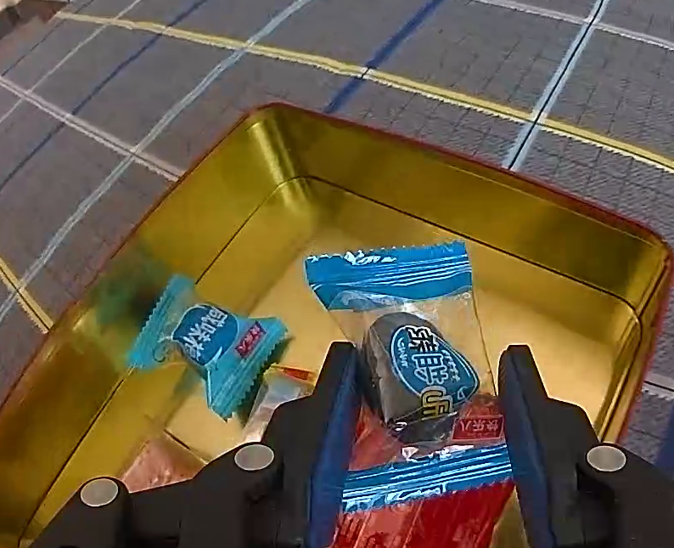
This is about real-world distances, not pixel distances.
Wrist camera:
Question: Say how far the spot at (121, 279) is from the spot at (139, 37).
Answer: 29.7 centimetres

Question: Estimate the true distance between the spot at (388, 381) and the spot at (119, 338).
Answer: 13.5 centimetres

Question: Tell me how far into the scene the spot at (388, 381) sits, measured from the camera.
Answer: 11.1 centimetres

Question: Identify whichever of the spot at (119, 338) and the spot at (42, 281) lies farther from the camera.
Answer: the spot at (42, 281)

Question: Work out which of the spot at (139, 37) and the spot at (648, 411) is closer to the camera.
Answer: the spot at (648, 411)

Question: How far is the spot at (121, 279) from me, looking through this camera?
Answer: 19.2 centimetres

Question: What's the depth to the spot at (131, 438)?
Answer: 20.0 centimetres

